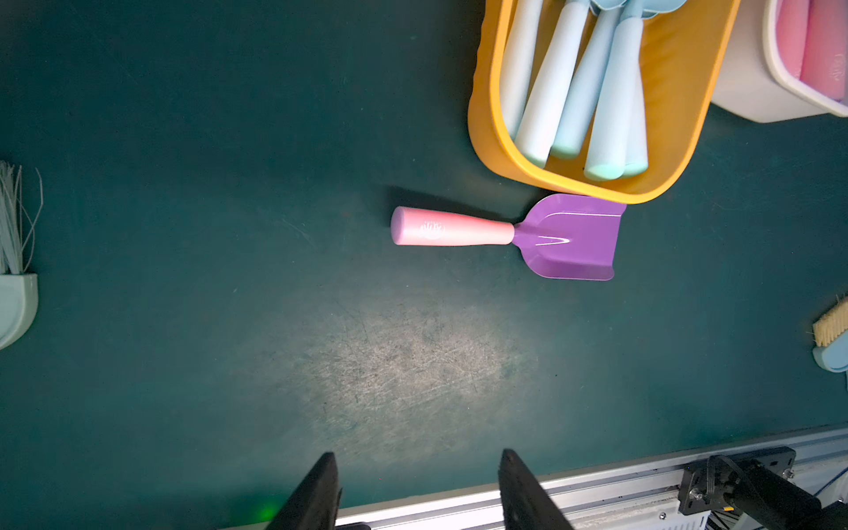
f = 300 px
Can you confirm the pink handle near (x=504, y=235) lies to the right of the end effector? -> yes
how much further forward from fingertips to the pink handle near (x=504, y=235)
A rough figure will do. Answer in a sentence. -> The forward offset of the pink handle near (x=504, y=235) from the gripper's fingertips along the approach axis is 7 in.
